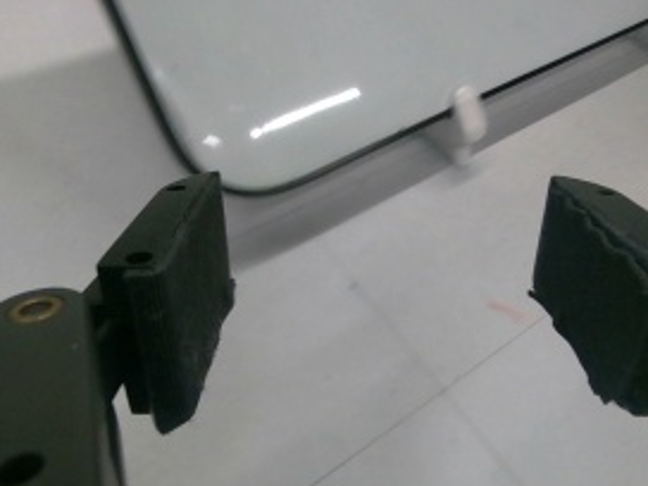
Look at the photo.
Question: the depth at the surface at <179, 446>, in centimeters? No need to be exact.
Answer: roughly 16 centimeters

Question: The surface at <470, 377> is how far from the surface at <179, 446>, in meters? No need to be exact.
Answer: roughly 0.10 meters

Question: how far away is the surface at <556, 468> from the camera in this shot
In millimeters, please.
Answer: roughly 156 millimeters

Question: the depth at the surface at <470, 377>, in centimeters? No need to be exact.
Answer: roughly 17 centimeters

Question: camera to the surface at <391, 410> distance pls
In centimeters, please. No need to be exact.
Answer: roughly 17 centimeters

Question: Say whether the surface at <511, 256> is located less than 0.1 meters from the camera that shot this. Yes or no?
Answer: no

